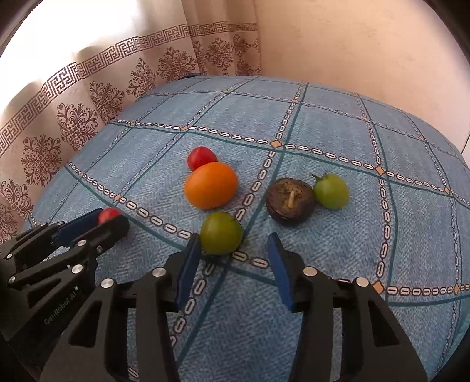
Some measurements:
Operator: In a pixel editor, which arrow, left or right, would you hold to drag a marker placed on the dark brown fruit at (291, 201) over to the orange fruit at (211, 185)?
Robot: Left.
Operator: Which way would a fan aimed from the dark brown fruit at (291, 201) at the orange fruit at (211, 185) push the air, left or right as seen by the camera?
Robot: Left.
